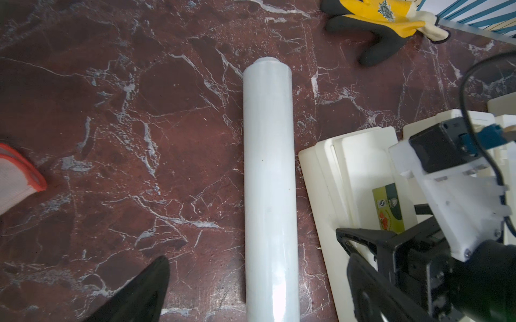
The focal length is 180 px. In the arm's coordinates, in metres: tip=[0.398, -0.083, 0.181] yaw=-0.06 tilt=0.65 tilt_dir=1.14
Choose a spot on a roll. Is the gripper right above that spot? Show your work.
Roll: at (269, 195)
Going straight down, the gripper lands at: (226, 214)
Offset right in the image ≈ 0.042 m
Offset up in the image ≈ 0.027 m
Image right, in the arm's axes = (cos(yaw), sin(yaw)) = (cos(-0.06), sin(-0.06)) = (0.998, -0.060)
Image up, in the arm's axes = (-sin(yaw), cos(yaw)) = (0.060, 0.998)
Move = offset right * image right + offset up * image up = 0.042 * (0.998, -0.060) + 0.027 * (0.060, 0.998) = (0.044, 0.024) m
Goal = tip + move = (0.398, -0.083) + (0.044, 0.024) = (0.442, -0.059) m
Distance to move = sqrt(0.044^2 + 0.024^2) = 0.050 m
Lined up (within 0.02 m)? 0.050 >= 0.02, so no
